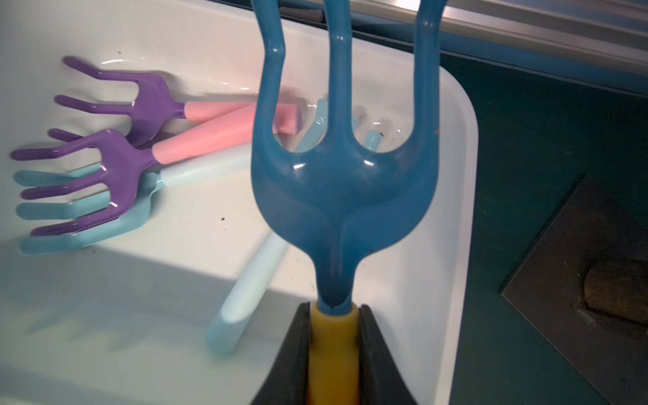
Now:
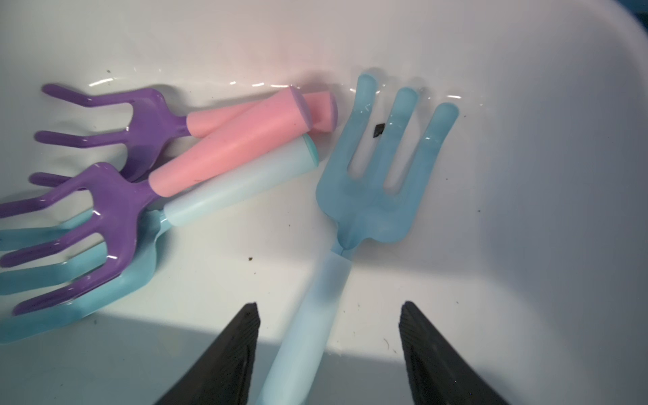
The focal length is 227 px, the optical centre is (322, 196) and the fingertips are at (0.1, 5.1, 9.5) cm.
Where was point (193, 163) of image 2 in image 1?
[188, 142]
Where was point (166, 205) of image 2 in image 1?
[162, 170]
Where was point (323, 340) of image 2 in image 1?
[267, 280]
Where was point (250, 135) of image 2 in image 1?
[232, 127]
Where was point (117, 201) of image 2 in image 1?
[122, 161]
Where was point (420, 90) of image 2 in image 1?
[360, 115]
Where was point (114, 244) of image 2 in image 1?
[117, 194]
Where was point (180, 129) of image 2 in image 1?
[178, 112]
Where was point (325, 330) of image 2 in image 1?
[270, 273]
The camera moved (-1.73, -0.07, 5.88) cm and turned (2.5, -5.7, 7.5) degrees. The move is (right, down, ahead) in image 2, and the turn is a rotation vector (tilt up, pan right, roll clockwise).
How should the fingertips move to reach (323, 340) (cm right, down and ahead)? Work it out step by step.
Same point in image 1: (267, 280)
Lens distortion: small
Corrected for the turn = (267, 280) rotated by (-2.5, 5.7, -7.5) degrees = (302, 295)
Shift in y = 295 - 340 = -45 px
Pixels from centre = 295 - 196 = 99 px
Depth = (focal length * move down - pixels from centre * move ahead) / shift = (227 * (-0.07) - 99 * 5.88) / (-45) = (-15.89 - 582.12) / (-45) = -598.01 / (-45) = 13.3 cm
Right of the camera: about 0.1 cm
Down from the camera: about 7.9 cm
Offset = (right, down, depth) - fingertips = (0.1, 7.9, 13.3) - (0.1, 5.1, 9.5) = (0.0, 2.8, 3.8) cm
If I closed now, would that point be between the fingertips? no
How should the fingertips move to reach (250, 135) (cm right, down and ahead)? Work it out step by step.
Same point in image 1: (232, 127)
Lens distortion: small, but non-square pixels can throw off triangulation
Depth by eye: about 12.8 cm
Right of the camera: about -4.1 cm
Down from the camera: about -3.2 cm
Offset = (right, down, depth) - fingertips = (-4.1, -3.2, 12.8) - (0.1, 5.1, 9.5) = (-4.2, -8.3, 3.3) cm
If I closed now, would that point be between the fingertips? no
